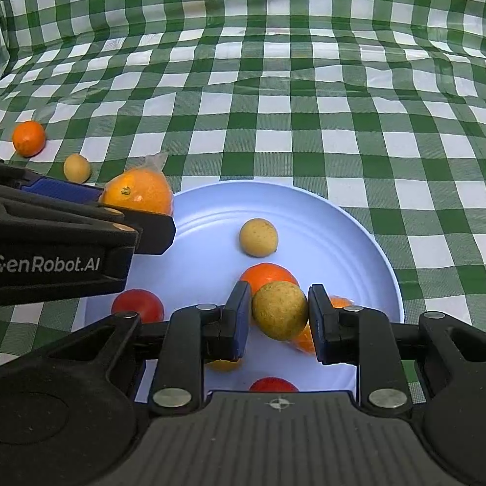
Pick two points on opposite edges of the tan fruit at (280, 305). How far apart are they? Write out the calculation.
True size ≈ 2.3 cm
Edges: (280, 281), (280, 340)
Size in the image = 340 - 281 = 59 px
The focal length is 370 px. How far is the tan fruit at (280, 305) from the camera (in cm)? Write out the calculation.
Distance from the camera = focal length * true size / size in the image = 370 * 2.3 / 59 = 14.4 cm
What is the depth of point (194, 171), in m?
0.318
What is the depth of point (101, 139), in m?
0.349
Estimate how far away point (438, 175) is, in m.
0.324
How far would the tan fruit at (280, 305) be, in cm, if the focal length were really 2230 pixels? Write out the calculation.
Distance from the camera = focal length * true size / size in the image = 2230 * 2.3 / 59 = 86.9 cm
